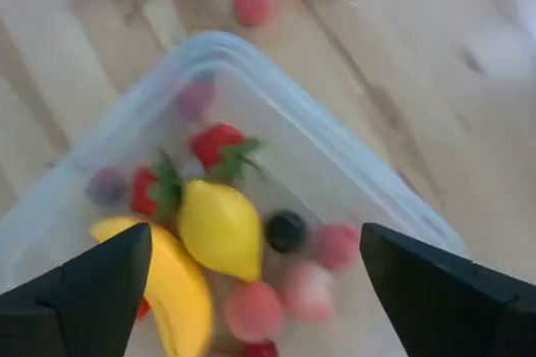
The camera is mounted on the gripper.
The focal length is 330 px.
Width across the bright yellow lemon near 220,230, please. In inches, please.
Around 1.9 in across.
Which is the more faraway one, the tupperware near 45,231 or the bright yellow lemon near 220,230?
The tupperware is more distant.
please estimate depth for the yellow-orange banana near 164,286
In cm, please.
16.8 cm or so.
